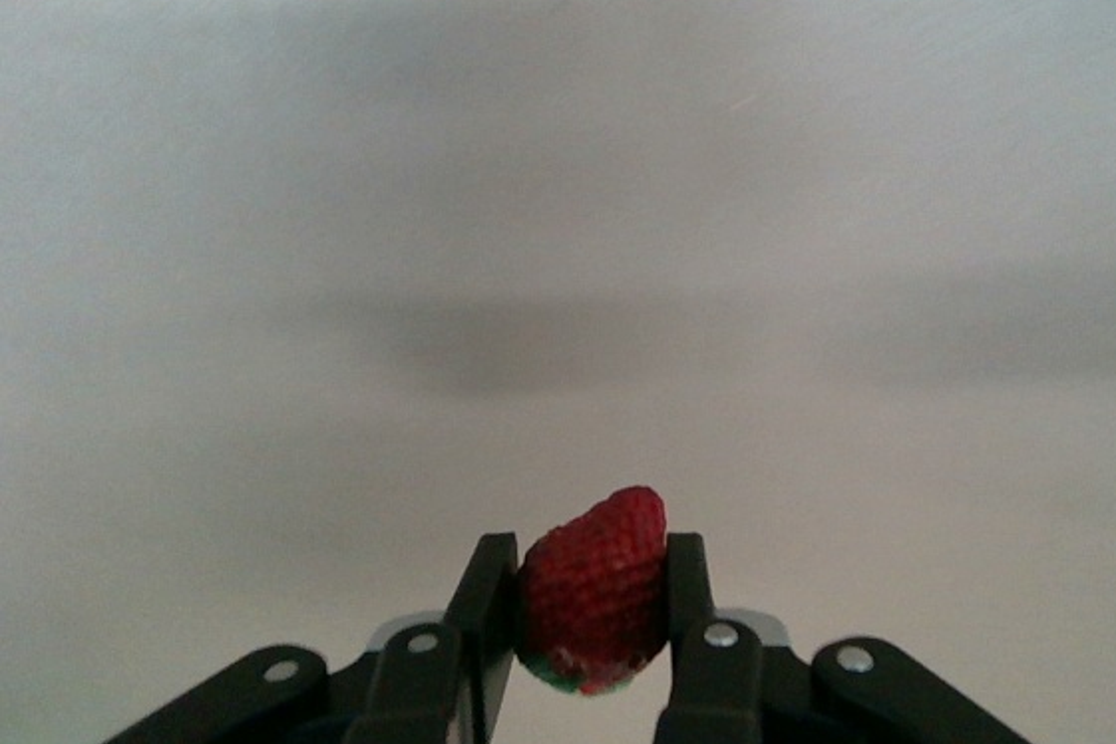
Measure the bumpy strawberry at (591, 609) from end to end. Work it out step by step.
Actual size ~ 3.1 cm
Edges: (591, 510), (591, 693)
Size in the image = 693 - 510 = 183 px
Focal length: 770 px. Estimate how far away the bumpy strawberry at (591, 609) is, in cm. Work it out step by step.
Distance = focal length * actual size / size in the image = 770 * 3.1 / 183 = 13.0 cm
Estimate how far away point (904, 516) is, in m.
0.290
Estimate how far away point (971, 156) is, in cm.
23.8
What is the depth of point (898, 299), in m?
0.258
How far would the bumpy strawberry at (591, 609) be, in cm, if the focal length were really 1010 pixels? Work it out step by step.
Distance = focal length * actual size / size in the image = 1010 * 3.1 / 183 = 17.1 cm
